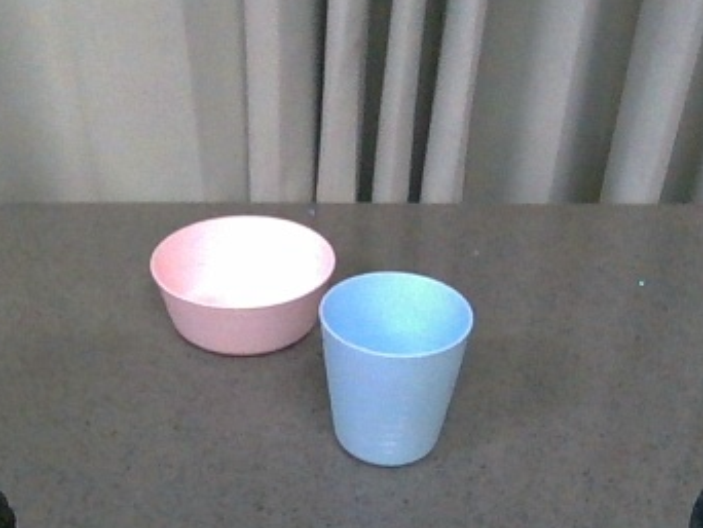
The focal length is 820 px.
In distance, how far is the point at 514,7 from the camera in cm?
66.0

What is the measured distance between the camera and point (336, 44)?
0.650 m

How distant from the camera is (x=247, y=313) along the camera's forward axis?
489 mm

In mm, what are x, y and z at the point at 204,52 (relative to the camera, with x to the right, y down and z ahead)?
(-119, -169, 664)

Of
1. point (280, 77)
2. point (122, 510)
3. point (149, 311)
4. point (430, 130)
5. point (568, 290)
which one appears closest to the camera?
point (122, 510)

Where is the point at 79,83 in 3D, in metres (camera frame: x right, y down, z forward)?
(-0.227, -0.151, 0.678)

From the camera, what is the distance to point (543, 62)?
68.9 cm

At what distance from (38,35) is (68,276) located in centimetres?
20.8

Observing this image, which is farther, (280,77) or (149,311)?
(280,77)

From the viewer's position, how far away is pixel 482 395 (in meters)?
0.494

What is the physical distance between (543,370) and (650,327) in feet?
0.329

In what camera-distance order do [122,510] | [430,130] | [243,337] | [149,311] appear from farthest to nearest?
[430,130], [149,311], [243,337], [122,510]

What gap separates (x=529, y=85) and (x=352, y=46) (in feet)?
0.513

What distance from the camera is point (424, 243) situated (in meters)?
0.668

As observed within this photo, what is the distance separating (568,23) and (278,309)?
343 millimetres

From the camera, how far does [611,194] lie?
759 mm

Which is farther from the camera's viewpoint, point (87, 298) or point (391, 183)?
point (391, 183)

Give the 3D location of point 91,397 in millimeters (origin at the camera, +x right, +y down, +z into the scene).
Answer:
(-155, 80, 474)

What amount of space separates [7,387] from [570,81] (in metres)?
0.492

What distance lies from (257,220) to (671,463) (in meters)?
0.316

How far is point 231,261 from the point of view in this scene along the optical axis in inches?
23.46

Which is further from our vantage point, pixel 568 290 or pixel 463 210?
pixel 463 210

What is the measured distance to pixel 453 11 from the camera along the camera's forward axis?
642 millimetres
